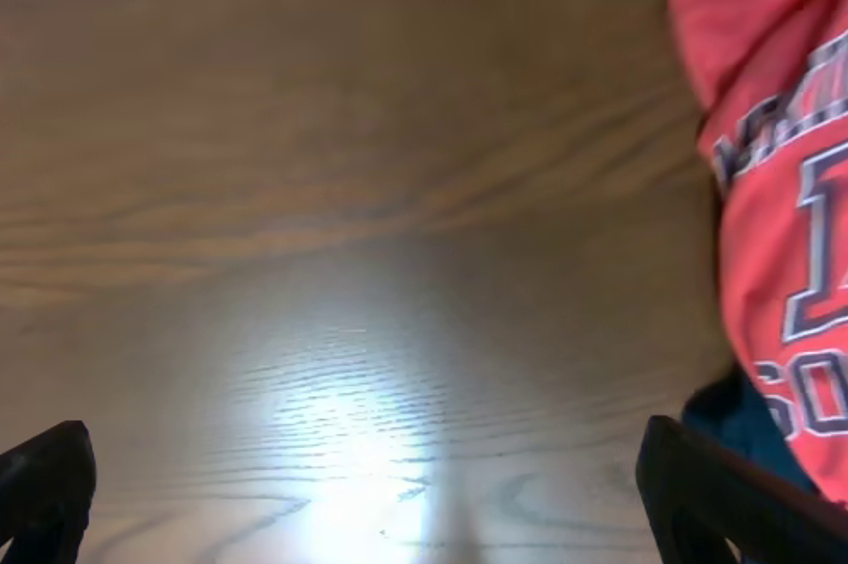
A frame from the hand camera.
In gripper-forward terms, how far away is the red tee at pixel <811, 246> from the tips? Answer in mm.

210 millimetres.

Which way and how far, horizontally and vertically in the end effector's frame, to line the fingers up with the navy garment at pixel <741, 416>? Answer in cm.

23.0 centimetres right, 15.4 centimetres down.

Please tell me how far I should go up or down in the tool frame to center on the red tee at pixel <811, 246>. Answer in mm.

48 millimetres down.

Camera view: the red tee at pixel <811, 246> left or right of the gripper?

Right.

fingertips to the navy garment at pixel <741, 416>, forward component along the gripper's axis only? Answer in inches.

7.7 inches.

